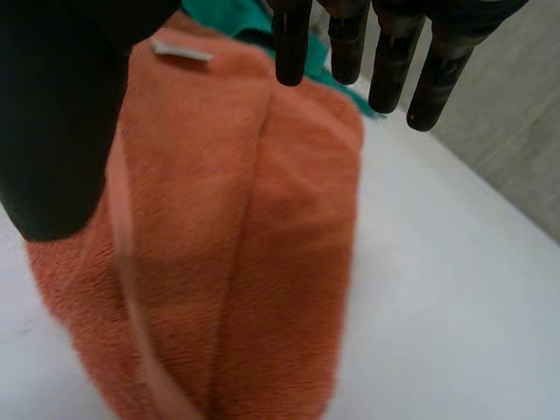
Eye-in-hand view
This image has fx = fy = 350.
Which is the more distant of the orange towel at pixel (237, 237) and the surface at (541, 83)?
the surface at (541, 83)
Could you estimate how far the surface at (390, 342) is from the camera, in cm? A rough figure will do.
approx. 22 cm
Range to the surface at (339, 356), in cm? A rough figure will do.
approx. 19 cm
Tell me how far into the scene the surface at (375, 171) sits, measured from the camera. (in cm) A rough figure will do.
approx. 40 cm
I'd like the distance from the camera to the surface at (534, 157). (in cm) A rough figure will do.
approx. 56 cm
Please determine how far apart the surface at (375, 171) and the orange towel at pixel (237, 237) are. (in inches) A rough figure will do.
approx. 9 in
